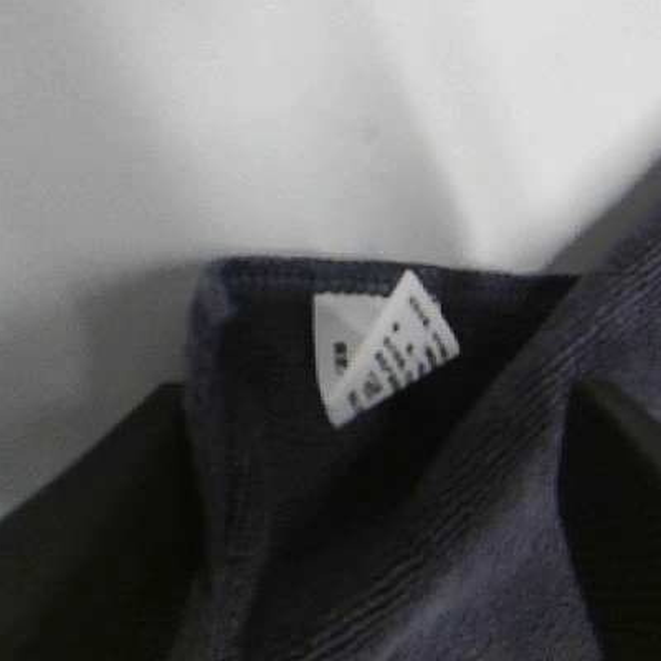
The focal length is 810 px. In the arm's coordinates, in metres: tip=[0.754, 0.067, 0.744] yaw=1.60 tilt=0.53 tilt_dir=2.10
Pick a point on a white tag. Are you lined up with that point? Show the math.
White tag: pixel (407, 339)
Spot straight below the gripper: (353, 423)
Offset right in the picture ≈ 0.009 m
Offset up in the picture ≈ 0.012 m
Picture right, in the arm's axes = (cos(yaw), sin(yaw)) = (cos(1.60), sin(1.60)) = (-0.029, 1.000)
Picture up, in the arm's axes = (-sin(yaw), cos(yaw)) = (-1.000, -0.029)
Move = offset right × picture right + offset up × picture up = 0.009 × (-0.029, 1.000) + 0.012 × (-1.000, -0.029) = (-0.012, 0.009) m
New position = tip + move = (0.754, 0.067) + (-0.012, 0.009) = (0.742, 0.076) m
Distance to move = √((-0.012)² + 0.009²) = 0.015 m
Lined up (within 0.02 m)? 0.015 < 0.02, so yes
